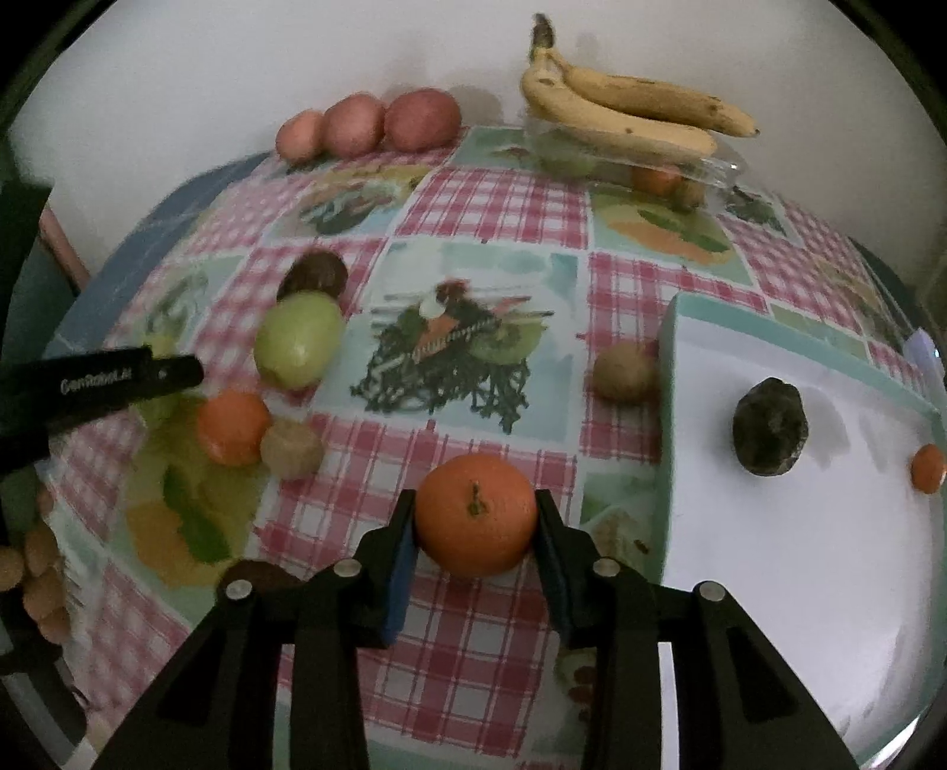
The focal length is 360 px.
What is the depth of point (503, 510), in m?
0.10
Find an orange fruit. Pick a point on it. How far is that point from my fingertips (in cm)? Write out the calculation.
Where the fingertips would meet: at (474, 507), depth ≈ 12.9 cm
Orange fruit: at (474, 506), depth ≈ 9.7 cm
Ahead = object depth − fingertip depth = 9.7 − 12.9 = -3.2 cm
Right of the fingertips ≈ 0.0 cm
Down from the fingertips ≈ -0.9 cm
Distance = √(ahead² + right² + down²) = √((-3.2)² + 0.0² + (-0.9)²) = 3.3 cm
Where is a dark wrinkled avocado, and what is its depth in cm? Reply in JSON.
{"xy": [770, 426], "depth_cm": 10.7}
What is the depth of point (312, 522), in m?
0.14
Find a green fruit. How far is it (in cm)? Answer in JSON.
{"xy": [300, 332], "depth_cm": 14.4}
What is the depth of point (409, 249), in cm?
20.8
